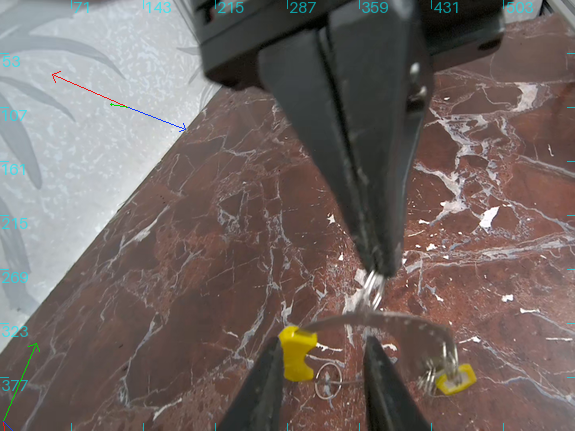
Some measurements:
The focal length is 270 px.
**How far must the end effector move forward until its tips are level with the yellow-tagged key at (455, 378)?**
Around 5.2 cm to go.

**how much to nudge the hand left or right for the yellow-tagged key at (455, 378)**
9.4 cm to the right or so.

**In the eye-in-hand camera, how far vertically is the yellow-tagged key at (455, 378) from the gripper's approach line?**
Estimate: 10.0 cm down.

